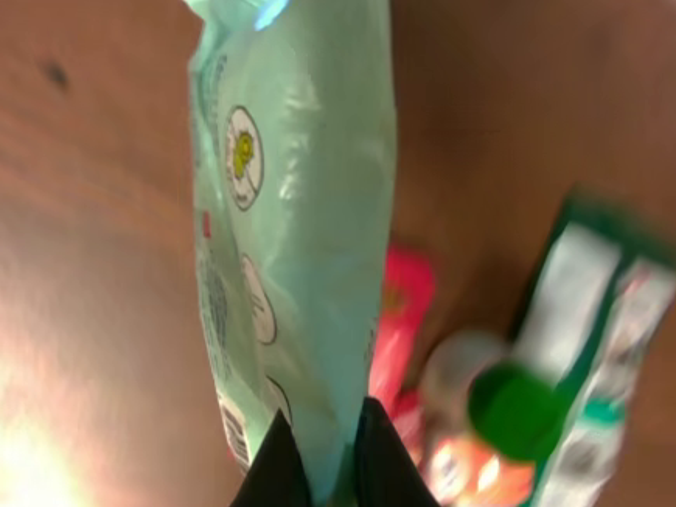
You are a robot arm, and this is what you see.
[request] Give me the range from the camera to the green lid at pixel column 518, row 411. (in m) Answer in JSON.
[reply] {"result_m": 0.308}
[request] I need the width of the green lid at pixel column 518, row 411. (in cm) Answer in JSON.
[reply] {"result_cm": 6.4}
